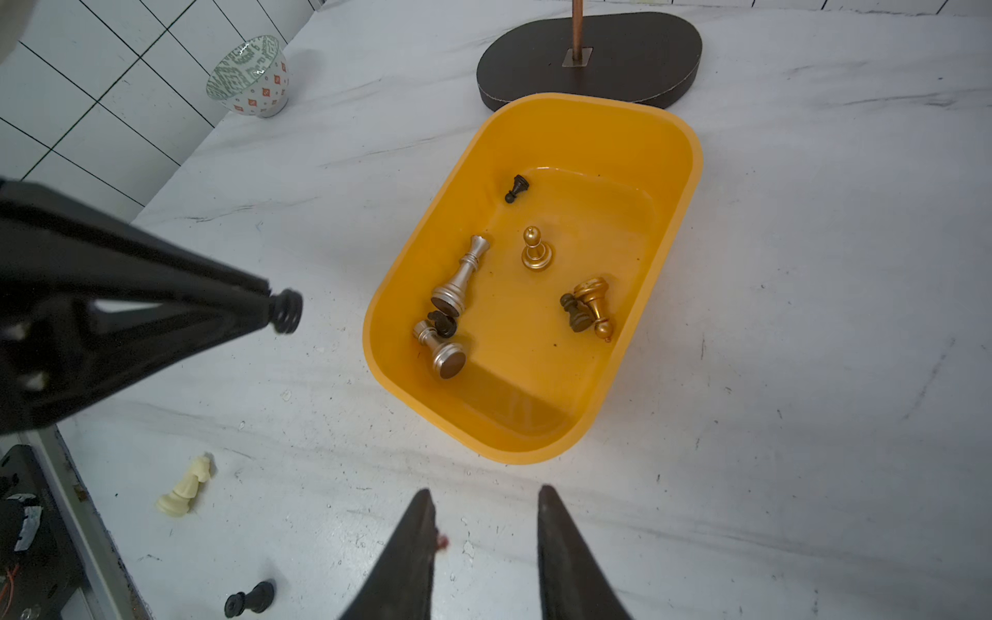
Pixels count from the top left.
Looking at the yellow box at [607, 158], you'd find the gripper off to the left in this shot.
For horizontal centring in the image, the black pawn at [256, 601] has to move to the right.
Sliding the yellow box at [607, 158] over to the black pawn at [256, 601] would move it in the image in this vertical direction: down.
